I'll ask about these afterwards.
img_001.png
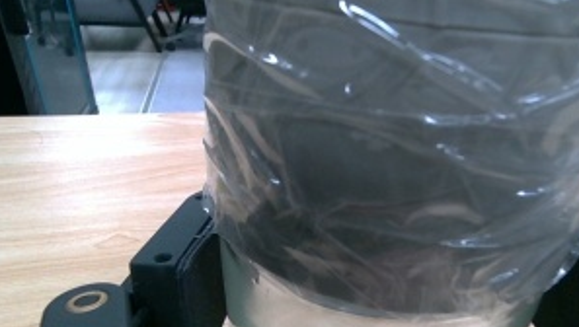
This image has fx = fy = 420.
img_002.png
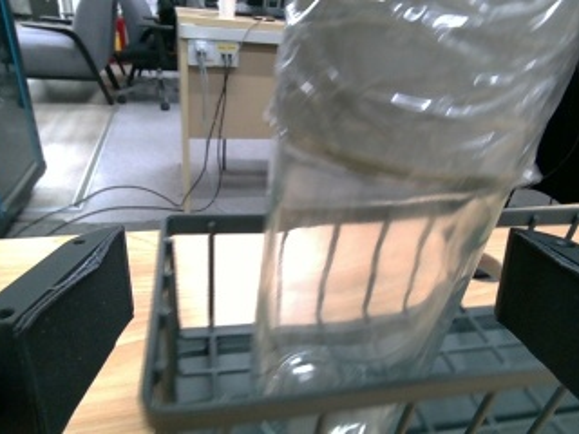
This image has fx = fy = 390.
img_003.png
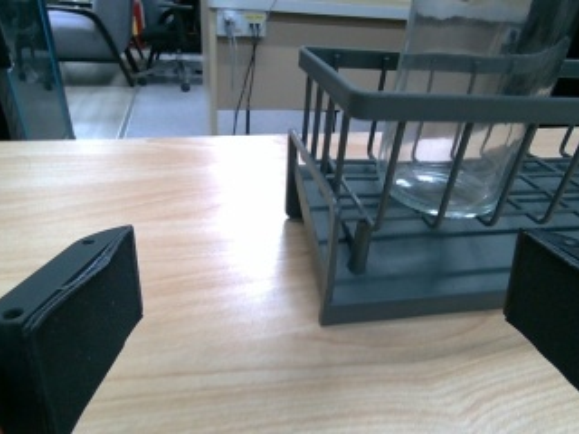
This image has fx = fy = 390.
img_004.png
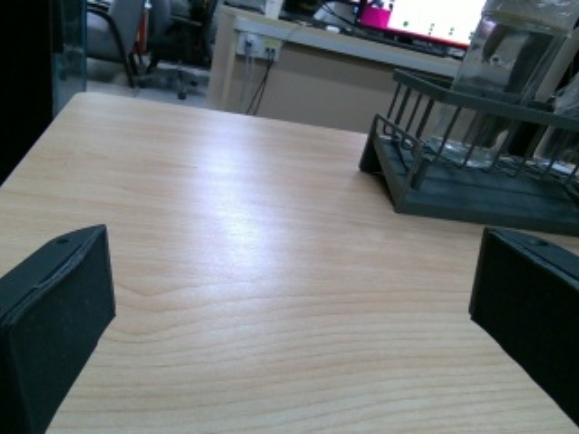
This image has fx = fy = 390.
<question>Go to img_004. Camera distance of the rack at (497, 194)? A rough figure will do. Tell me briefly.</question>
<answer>Approximately 0.4 m.</answer>
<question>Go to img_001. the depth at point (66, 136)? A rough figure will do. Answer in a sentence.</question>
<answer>It's about 0.4 m away.</answer>
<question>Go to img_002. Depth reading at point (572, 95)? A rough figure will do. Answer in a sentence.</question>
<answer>It's roughly 1.2 m from the lens.</answer>
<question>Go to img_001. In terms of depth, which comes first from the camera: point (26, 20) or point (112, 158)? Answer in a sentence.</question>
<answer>It's point (112, 158).</answer>
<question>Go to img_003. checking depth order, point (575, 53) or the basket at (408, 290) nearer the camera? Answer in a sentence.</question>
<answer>The basket at (408, 290) is nearer the lens.</answer>
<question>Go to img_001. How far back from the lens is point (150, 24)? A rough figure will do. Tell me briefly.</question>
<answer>Somewhere near 3.2 m.</answer>
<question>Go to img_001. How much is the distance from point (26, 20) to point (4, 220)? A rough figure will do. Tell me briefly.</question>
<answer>Roughly 1.2 m in a straight line.</answer>
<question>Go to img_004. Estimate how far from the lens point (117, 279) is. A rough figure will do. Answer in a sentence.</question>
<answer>It's roughly 0.2 m from the lens.</answer>
